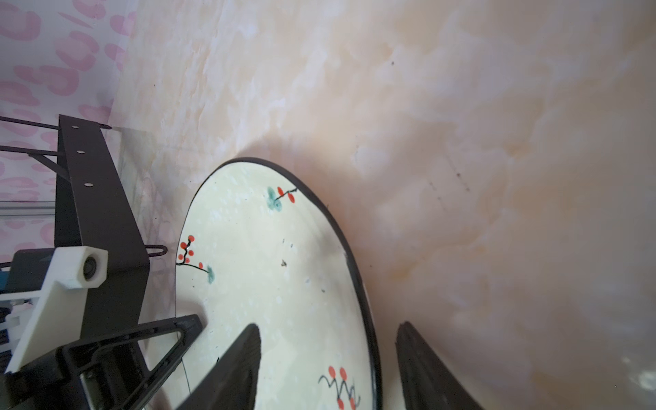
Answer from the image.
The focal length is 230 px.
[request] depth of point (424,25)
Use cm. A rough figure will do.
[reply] 10 cm
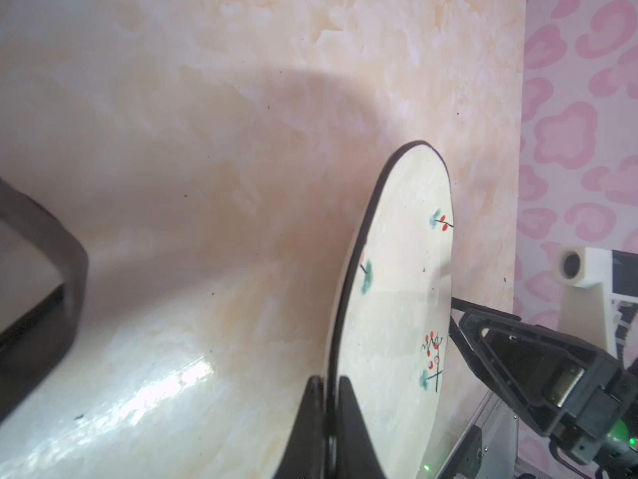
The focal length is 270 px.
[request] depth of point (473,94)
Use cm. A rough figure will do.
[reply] 29 cm
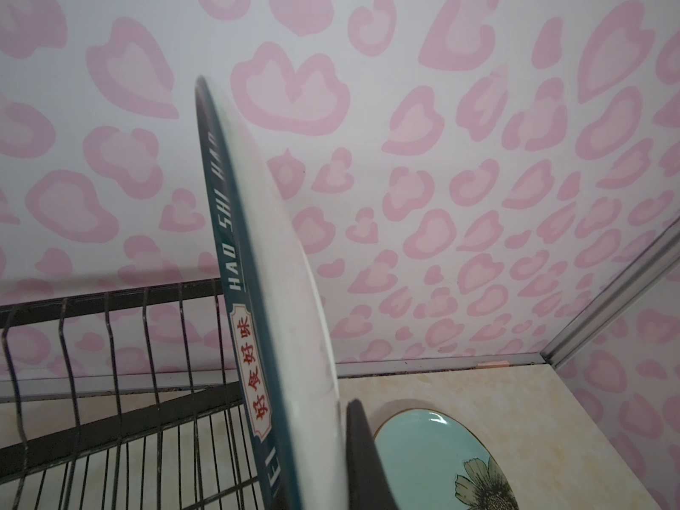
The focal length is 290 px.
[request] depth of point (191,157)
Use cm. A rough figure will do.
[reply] 26 cm
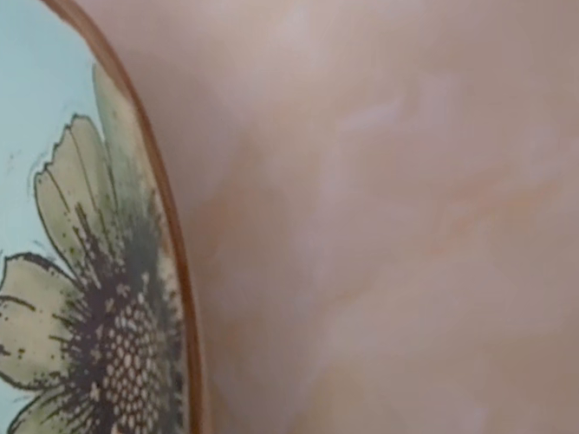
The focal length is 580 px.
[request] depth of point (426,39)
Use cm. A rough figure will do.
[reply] 10 cm
